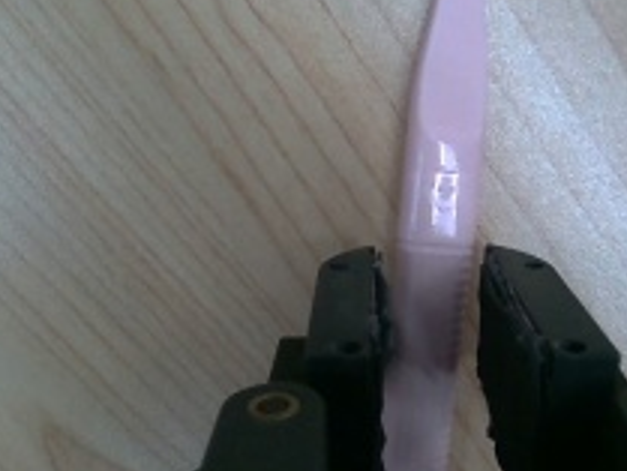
From the viewpoint of this photo, the surface at 145,418 is 12 centimeters away.
The z-distance from the camera to the surface at 124,163 is 12 centimeters.
The distance of the surface at 127,13 from the surface at 46,361 is about 6 centimeters.
The distance between the lens and the surface at 46,361 is 12 centimeters.
The distance between the lens and the surface at 127,13 is 11 centimeters.
From where the picture was taken, the surface at 358,88 is about 11 centimeters away.
A string stretched from the surface at 358,88 to the surface at 244,49 would measure 2 centimeters.
